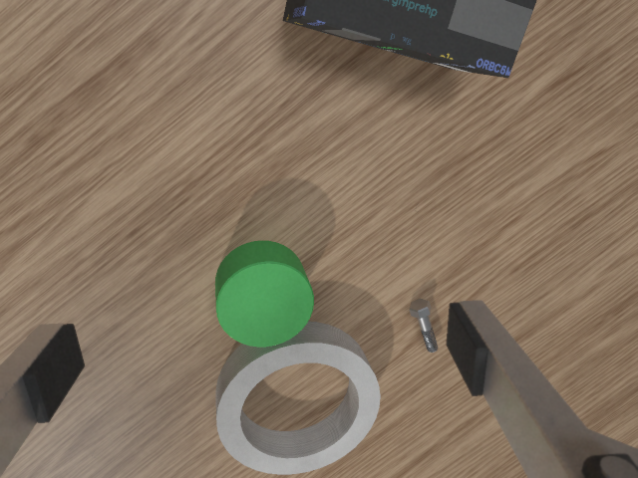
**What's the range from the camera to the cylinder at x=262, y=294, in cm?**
25.8 cm

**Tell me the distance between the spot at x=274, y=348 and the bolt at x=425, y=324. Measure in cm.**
10.1 cm

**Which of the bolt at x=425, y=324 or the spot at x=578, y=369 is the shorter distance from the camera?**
the bolt at x=425, y=324

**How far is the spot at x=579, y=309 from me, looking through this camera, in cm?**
35.4 cm

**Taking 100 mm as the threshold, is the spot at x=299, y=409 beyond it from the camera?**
yes

